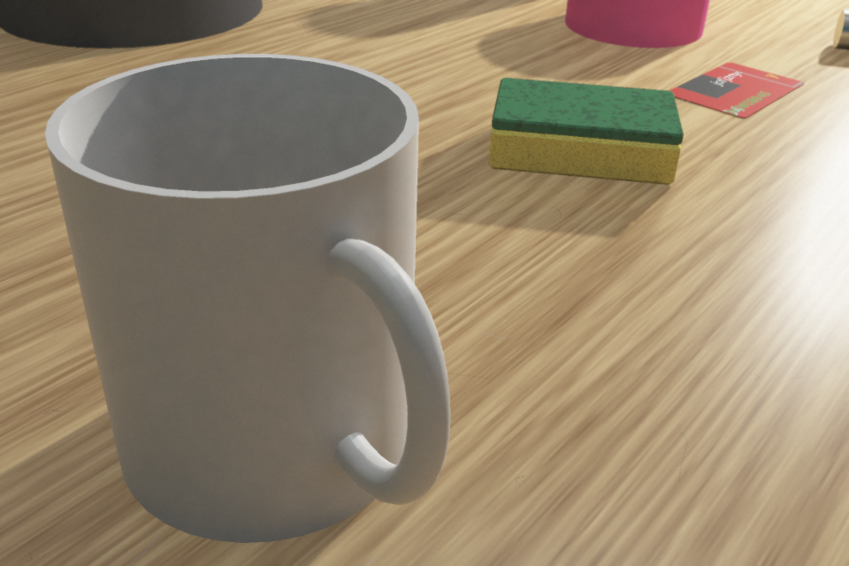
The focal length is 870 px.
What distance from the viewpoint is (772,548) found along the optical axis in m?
0.245

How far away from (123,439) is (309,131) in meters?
0.105

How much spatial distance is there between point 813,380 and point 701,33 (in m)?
0.397

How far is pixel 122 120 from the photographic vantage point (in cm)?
24.4

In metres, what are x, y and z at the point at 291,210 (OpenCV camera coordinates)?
(-0.029, -0.016, 0.189)

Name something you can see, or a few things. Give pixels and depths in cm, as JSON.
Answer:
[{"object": "card", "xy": [736, 89], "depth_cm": 54.7}, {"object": "mug", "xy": [255, 289], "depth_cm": 19.6}]

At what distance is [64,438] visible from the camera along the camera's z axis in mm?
274

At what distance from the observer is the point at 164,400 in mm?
217

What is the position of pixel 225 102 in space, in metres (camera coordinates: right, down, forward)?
(-0.060, -0.054, 0.262)

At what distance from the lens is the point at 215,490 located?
0.758 feet

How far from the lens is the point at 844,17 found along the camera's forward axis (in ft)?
1.999

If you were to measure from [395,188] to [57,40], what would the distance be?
463 mm

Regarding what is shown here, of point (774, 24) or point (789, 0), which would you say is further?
point (789, 0)

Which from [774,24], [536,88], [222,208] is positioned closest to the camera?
[222,208]

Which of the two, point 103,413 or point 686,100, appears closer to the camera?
point 103,413

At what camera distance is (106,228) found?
0.194 meters

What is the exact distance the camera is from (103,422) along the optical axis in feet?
0.920

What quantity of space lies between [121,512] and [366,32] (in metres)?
0.452
